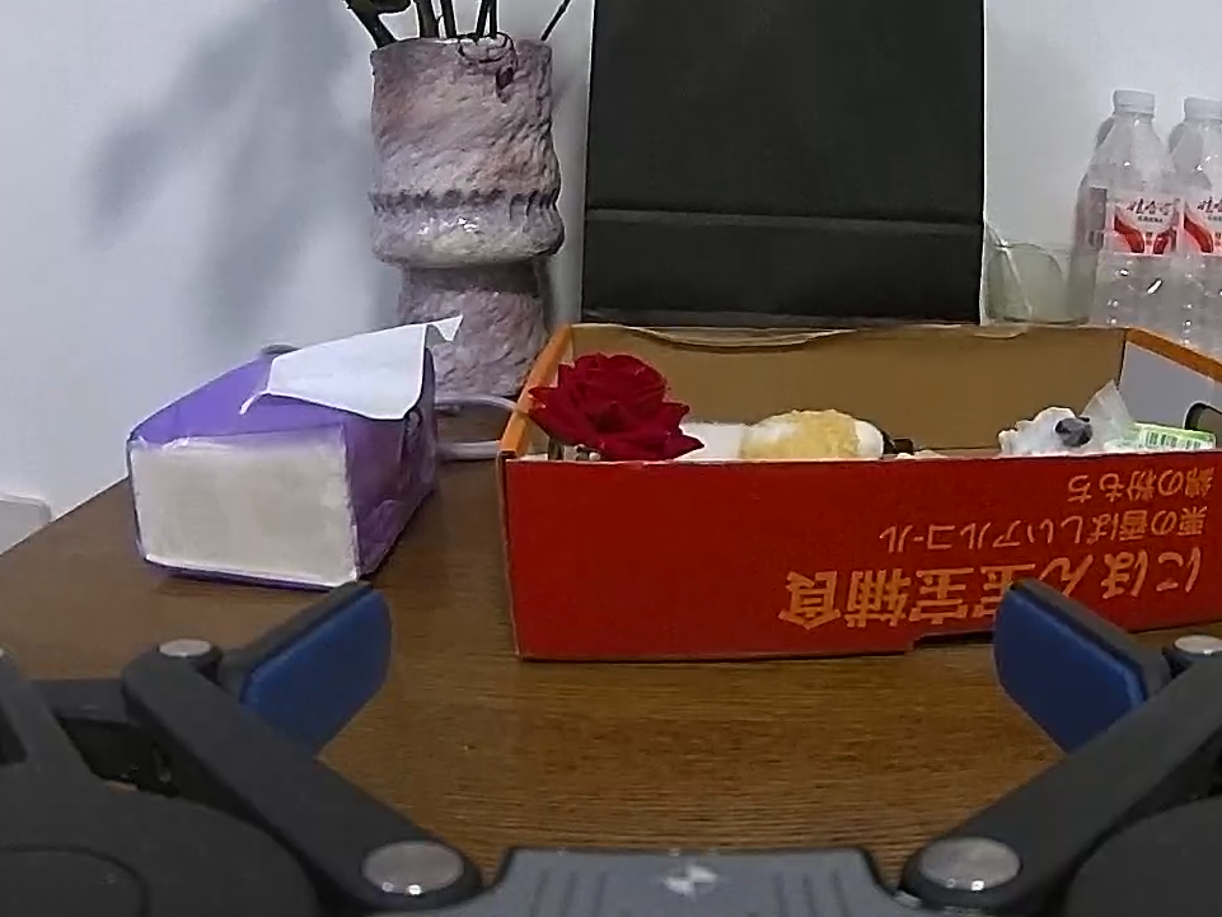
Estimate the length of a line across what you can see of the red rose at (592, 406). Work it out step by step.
Actual span: about 5.8 cm
Endpoints: (530, 406), (686, 406)
Span in the image = 686 - 530 = 156 px
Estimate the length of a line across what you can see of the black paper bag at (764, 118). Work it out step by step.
Actual span: about 24.7 cm
Endpoints: (589, 115), (981, 122)
Span in the image = sqrt((981 - 589)^2 + (122 - 115)^2) = 392 px
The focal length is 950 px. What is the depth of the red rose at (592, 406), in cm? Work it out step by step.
Distance = focal length * actual span / span in the image = 950 * 5.8 / 156 = 35.3 cm
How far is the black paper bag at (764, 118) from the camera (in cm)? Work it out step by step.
Distance = focal length * actual span / span in the image = 950 * 24.7 / 392 = 59.9 cm
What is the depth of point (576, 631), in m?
0.30
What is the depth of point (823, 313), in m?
0.60
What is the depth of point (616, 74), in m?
0.58
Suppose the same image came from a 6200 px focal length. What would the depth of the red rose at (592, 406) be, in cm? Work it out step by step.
Distance = focal length * actual span / span in the image = 6200 * 5.8 / 156 = 230.5 cm
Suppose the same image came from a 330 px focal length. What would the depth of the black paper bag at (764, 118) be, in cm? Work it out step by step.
Distance = focal length * actual span / span in the image = 330 * 24.7 / 392 = 20.8 cm
